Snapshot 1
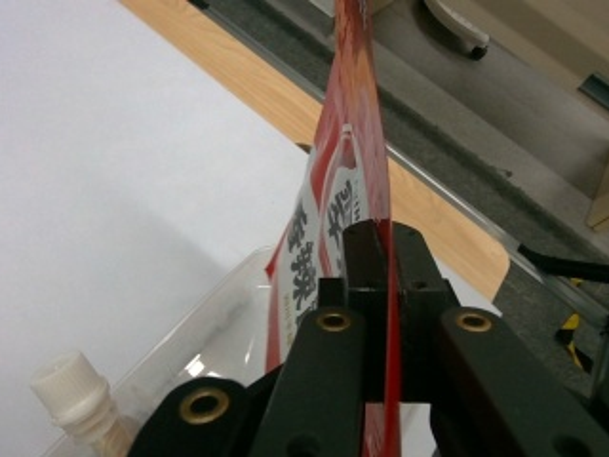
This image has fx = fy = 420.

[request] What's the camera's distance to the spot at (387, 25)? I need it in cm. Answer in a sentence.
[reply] The distance between the lens and the spot at (387, 25) is 165 centimeters.
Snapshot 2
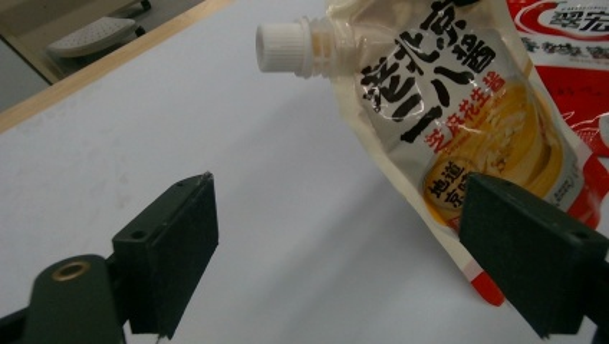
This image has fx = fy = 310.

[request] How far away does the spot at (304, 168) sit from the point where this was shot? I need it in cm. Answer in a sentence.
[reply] The spot at (304, 168) has a depth from the camera of 22 centimeters.
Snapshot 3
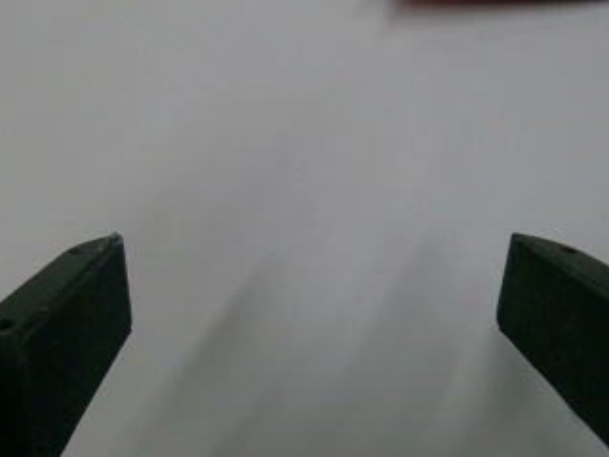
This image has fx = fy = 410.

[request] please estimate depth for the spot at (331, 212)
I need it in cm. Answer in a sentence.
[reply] Judging by eye, the spot at (331, 212) is 14 centimeters from the camera.
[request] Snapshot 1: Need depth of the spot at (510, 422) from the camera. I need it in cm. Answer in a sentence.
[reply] Relative to the camera, the spot at (510, 422) sits at a depth of 5 centimeters.
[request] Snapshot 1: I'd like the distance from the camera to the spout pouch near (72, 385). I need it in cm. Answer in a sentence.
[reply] The spout pouch near (72, 385) appears at a camera distance of 14 centimeters.
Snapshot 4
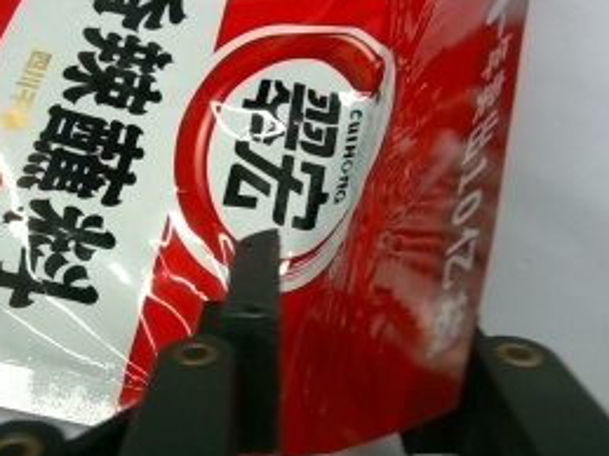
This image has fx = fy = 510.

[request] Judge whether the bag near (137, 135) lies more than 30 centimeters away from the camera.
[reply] no
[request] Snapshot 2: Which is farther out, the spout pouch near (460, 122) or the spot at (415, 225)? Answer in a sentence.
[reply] For the spout pouch near (460, 122) versus the spot at (415, 225), the deeper object is the spot at (415, 225).
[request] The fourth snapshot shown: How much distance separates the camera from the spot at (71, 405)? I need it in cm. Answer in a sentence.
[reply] Judging by eye, the spot at (71, 405) is 11 centimeters from the camera.
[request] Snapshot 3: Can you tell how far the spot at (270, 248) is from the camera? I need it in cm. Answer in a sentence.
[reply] Relative to the camera, the spot at (270, 248) sits at a depth of 14 centimeters.
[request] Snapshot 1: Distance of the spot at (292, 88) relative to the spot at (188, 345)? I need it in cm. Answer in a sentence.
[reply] From the spot at (188, 345) to the spot at (292, 88) it is 33 centimeters.
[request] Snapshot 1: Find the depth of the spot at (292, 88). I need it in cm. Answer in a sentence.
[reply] The estimated depth of the spot at (292, 88) from the camera is 50 centimeters.
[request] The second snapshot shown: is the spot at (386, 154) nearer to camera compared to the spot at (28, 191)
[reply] yes
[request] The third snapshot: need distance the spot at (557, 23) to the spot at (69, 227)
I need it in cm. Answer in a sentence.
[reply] The distance separating the spot at (557, 23) and the spot at (69, 227) is roughly 20 centimeters.
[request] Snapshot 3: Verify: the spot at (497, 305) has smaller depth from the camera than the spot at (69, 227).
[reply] yes
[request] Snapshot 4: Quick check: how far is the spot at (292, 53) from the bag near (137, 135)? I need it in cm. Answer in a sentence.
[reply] The estimated distance from the bag near (137, 135) to the spot at (292, 53) is 5 centimeters.
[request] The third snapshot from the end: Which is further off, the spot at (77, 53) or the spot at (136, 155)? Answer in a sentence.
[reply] Of the spot at (77, 53) and the spot at (136, 155), the more distant from the viewpoint is the spot at (77, 53).
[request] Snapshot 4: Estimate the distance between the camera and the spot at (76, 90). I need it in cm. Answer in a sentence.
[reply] Seen from the camera, the spot at (76, 90) lies at a depth of 14 centimeters.
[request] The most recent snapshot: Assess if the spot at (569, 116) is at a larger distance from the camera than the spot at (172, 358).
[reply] yes
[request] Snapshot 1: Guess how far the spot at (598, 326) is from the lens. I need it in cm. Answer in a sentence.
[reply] The camera is separated from the spot at (598, 326) by 116 centimeters.
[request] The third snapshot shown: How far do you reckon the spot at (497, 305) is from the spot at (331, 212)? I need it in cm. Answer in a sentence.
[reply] The distance of the spot at (497, 305) from the spot at (331, 212) is about 6 centimeters.
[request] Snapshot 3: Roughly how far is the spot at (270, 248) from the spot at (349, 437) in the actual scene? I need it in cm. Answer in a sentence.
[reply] The distance from the spot at (270, 248) to the spot at (349, 437) is 6 centimeters.
